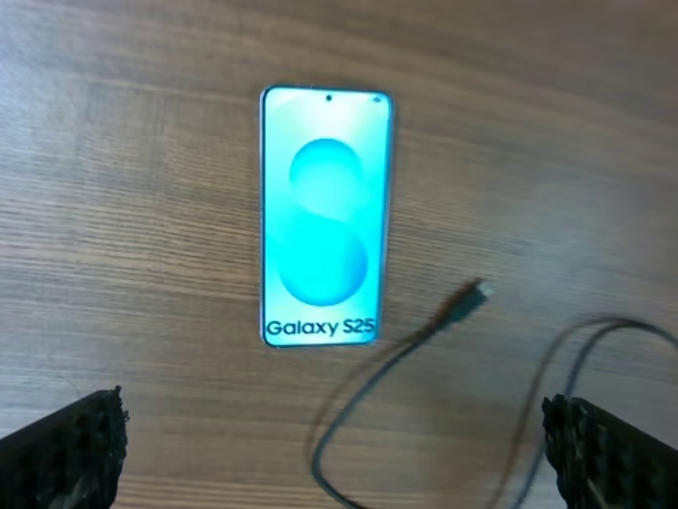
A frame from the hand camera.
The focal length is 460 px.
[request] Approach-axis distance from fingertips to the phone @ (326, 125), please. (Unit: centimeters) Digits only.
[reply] 17.8
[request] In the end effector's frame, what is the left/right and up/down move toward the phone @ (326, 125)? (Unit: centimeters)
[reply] 0.9 left, then 2.8 up
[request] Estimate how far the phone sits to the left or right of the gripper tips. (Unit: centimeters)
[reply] 0.9 left
